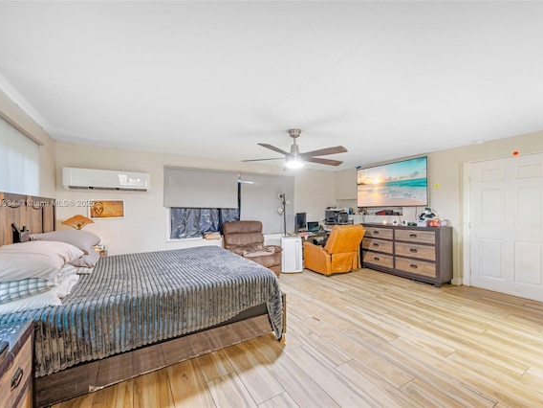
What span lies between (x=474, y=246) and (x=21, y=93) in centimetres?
623

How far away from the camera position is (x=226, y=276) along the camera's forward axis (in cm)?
233

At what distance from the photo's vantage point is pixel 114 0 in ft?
3.99

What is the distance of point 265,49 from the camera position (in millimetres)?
1564

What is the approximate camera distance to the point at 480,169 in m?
3.89

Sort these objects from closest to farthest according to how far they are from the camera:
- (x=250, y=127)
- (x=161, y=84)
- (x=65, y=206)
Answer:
(x=161, y=84) → (x=250, y=127) → (x=65, y=206)

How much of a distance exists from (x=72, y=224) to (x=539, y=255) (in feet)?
21.9

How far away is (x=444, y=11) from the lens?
126 centimetres

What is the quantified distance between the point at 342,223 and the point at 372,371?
423cm

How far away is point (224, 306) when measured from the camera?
215cm

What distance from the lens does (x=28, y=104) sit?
8.01 ft

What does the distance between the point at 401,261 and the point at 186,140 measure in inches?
174

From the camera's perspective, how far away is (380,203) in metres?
5.24

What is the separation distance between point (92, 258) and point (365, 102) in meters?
3.28

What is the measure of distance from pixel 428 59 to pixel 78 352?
3127 mm

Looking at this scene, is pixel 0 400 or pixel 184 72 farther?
pixel 184 72

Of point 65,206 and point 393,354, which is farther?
point 65,206

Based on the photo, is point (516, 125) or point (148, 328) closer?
point (148, 328)

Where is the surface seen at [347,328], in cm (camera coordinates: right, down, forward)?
(87, 141, 270)

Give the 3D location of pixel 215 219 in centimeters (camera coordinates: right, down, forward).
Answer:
(-118, 33, 514)

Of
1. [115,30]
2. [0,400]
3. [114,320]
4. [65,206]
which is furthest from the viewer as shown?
[65,206]

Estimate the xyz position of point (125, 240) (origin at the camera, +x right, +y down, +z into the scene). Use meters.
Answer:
(-2.52, 0.63, 4.22)

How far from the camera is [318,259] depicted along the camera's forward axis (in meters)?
4.87
